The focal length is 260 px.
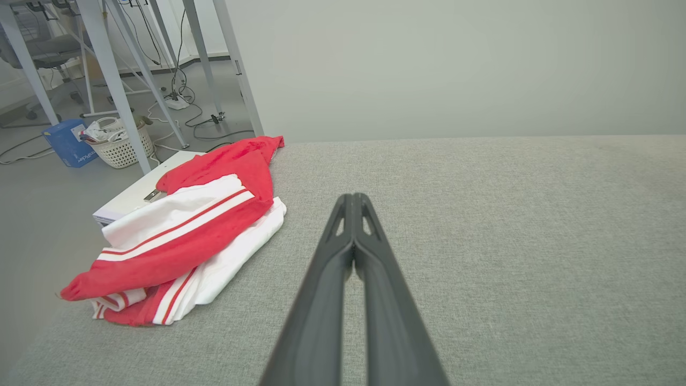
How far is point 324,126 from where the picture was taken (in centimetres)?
71.2

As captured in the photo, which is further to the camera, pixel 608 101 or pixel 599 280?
pixel 608 101

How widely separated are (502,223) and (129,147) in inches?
56.97

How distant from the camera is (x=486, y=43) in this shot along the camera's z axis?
0.533 m

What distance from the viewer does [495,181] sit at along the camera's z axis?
0.329 meters

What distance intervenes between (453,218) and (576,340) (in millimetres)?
139

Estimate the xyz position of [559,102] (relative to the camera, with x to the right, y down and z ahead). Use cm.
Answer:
(49.4, -18.6, 58.0)

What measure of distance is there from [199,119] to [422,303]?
172.2 cm

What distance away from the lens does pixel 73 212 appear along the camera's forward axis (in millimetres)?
980

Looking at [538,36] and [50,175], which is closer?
[538,36]

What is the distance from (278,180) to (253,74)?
0.403 meters

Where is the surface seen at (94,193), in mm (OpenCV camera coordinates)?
(-1047, 38, 1067)

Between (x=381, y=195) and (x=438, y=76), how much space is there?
403 mm

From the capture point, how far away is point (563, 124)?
23.94 inches

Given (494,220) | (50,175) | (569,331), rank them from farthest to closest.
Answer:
1. (50,175)
2. (494,220)
3. (569,331)

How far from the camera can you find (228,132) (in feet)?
4.624

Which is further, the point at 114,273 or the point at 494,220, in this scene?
the point at 494,220

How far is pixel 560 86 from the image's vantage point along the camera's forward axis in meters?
0.560

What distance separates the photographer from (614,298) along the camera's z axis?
204 millimetres

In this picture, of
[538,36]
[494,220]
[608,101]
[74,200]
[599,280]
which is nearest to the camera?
[599,280]

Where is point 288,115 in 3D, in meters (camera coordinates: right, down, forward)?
(-0.147, -0.186, 0.707)

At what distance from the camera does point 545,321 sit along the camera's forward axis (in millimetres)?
199

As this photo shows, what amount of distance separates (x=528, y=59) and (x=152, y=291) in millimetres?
742
